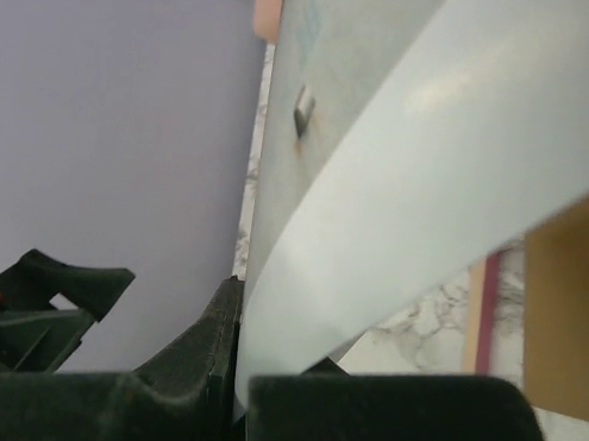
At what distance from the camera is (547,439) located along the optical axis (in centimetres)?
41.5

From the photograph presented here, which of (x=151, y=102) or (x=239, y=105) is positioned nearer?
(x=151, y=102)

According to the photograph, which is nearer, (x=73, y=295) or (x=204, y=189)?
(x=73, y=295)

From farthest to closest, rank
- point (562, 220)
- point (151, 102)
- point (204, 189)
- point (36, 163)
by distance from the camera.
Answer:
1. point (204, 189)
2. point (151, 102)
3. point (36, 163)
4. point (562, 220)

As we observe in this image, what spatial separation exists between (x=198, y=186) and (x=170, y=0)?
14.50 inches

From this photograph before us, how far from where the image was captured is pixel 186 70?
931 mm

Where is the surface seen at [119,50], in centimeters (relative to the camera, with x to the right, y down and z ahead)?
(-33.0, -32.1, 86.1)

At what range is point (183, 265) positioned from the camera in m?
0.971

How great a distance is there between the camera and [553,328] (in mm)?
418

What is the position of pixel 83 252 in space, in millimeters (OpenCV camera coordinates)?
(-400, 61, 864)

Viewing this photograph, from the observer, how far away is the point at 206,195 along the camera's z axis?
98.0 centimetres

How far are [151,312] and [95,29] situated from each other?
0.556 m

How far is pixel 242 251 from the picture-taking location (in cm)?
95.0

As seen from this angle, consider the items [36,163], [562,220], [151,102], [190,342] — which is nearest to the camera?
[190,342]

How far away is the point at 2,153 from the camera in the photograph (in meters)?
0.779

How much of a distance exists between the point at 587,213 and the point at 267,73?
2.206 ft

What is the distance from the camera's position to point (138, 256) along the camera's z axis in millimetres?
919

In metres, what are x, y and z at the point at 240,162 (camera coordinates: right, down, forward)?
(-0.117, -0.127, 1.013)

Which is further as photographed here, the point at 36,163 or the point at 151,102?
the point at 151,102

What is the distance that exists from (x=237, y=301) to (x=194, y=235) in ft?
2.904

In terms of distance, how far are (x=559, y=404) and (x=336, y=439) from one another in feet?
1.513

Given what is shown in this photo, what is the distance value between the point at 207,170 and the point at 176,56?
0.772 ft

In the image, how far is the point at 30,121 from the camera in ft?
2.611
